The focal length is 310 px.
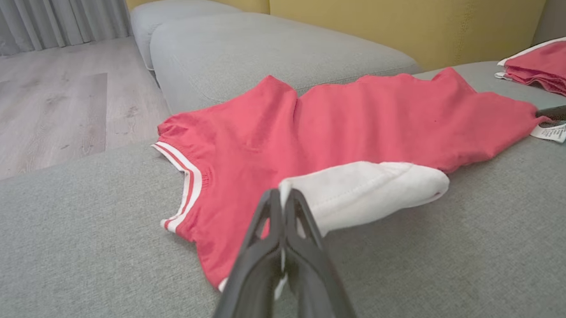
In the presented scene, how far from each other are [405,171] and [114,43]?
3.317 m

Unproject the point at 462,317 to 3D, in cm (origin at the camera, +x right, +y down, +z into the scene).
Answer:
(10.0, 8.8, 16.7)

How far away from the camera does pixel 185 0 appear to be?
7.054 ft

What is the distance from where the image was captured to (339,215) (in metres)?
0.139

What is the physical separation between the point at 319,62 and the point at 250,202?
53.2 cm

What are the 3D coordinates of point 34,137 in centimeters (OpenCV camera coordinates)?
(-102.9, -9.1, 125.9)

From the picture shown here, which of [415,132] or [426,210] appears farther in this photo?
[415,132]

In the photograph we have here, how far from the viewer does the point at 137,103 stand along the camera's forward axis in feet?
5.036

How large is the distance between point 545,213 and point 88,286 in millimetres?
326

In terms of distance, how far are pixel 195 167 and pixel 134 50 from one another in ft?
8.814

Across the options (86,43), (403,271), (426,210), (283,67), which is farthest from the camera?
(86,43)

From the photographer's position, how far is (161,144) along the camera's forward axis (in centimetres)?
33.2

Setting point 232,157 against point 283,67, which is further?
point 283,67

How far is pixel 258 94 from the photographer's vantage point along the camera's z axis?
0.383 metres

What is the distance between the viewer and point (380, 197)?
5.80 inches

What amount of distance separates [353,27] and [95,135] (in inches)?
41.95

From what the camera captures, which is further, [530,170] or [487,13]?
[487,13]

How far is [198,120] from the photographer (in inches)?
13.58

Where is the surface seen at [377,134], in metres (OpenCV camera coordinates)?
(0.093, -0.025, 0.311)

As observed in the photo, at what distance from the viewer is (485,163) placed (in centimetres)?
27.8

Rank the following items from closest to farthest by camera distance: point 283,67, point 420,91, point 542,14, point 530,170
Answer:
point 530,170 < point 420,91 < point 283,67 < point 542,14

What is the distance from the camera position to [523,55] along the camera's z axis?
0.487 metres

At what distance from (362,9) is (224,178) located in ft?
2.963
